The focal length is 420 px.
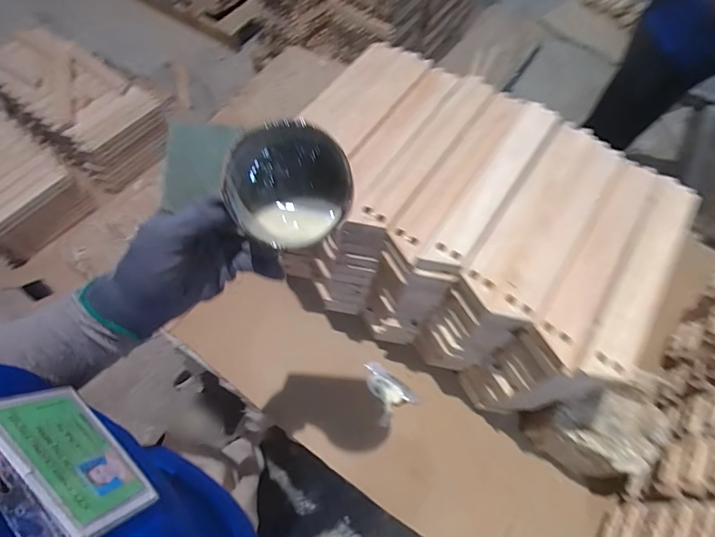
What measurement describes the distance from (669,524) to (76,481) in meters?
0.565

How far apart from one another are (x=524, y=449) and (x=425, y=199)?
1.390ft

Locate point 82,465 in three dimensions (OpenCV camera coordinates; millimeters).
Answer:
(-163, 117, 250)

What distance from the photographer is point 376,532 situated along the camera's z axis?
120.2 centimetres

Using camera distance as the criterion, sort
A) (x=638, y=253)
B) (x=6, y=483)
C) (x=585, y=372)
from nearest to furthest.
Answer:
(x=6, y=483)
(x=585, y=372)
(x=638, y=253)

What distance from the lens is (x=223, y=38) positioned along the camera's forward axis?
7.644 feet

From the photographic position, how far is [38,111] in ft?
5.346

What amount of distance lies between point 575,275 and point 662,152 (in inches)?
78.14

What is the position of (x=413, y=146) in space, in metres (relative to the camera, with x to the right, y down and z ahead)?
(0.070, -0.151, 0.523)

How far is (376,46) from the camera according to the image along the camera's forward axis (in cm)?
59.6

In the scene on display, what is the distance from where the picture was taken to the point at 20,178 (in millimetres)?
1403

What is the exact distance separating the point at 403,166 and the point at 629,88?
3.189 feet

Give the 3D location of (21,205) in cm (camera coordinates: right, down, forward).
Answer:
(-110.5, -20.7, 138.6)

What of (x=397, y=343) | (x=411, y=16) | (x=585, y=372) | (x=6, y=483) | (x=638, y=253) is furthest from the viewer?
(x=411, y=16)

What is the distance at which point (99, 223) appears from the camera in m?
0.813

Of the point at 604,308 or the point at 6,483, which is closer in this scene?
the point at 6,483

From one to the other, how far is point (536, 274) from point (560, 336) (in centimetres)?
7.2

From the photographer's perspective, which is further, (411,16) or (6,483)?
(411,16)

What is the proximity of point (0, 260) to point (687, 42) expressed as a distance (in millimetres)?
2198

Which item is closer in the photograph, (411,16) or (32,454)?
(32,454)

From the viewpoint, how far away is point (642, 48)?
1.103 metres

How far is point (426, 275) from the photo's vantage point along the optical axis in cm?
47.1

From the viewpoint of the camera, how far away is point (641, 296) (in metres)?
0.445
